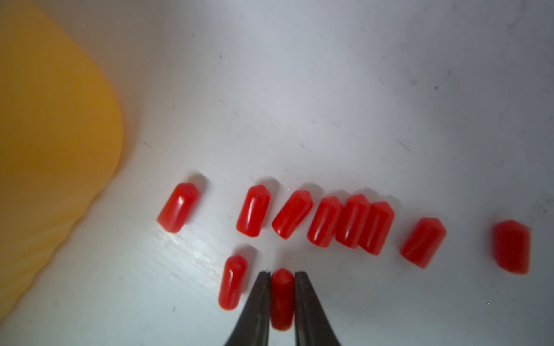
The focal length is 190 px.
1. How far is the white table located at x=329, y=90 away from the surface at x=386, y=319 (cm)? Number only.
12.0
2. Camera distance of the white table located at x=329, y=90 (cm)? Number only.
9.9
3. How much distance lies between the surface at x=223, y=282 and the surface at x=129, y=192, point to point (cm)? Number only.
6.6
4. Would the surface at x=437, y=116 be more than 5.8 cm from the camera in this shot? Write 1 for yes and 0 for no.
1
